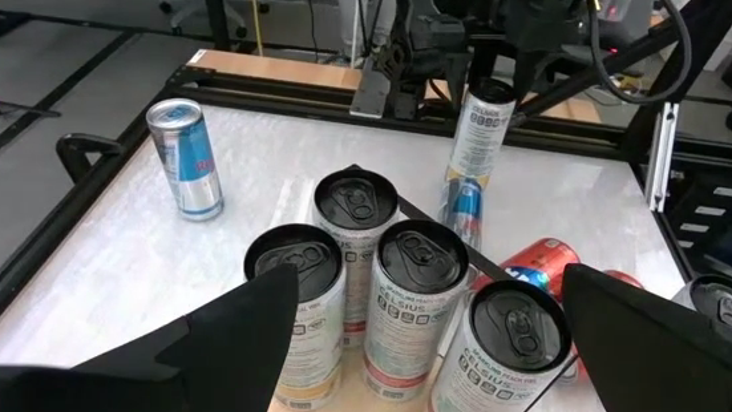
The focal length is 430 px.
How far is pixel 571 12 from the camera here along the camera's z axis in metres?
0.382

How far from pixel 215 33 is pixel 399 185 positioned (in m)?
1.906

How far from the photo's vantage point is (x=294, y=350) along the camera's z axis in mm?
253

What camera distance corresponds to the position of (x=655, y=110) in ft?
1.958

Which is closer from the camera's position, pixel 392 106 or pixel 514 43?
pixel 514 43

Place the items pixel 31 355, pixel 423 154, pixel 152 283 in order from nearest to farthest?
pixel 31 355 → pixel 152 283 → pixel 423 154

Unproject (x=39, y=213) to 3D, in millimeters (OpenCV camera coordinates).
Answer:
(-1116, 25, 1512)

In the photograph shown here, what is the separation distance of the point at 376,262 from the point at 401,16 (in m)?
0.427

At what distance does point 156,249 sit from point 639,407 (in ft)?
1.608

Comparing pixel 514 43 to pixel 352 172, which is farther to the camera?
pixel 514 43

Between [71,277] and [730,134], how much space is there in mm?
2870

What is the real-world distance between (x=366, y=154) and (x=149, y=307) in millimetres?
332

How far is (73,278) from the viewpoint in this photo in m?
0.446

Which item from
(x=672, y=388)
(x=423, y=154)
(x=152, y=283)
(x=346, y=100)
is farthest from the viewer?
(x=346, y=100)

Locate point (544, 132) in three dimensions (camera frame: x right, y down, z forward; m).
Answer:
(0.291, -0.121, 0.687)

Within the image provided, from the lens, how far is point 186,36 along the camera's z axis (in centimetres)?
244.4

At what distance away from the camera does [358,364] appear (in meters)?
0.348

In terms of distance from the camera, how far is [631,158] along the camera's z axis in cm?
64.6

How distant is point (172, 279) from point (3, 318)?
14.5 centimetres

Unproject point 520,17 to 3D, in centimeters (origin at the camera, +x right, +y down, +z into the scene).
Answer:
(14.3, -17.4, 38.9)

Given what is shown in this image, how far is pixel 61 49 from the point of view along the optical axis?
7.407 feet

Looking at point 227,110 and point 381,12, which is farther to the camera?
point 381,12

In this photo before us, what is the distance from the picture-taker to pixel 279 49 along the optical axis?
2389 mm
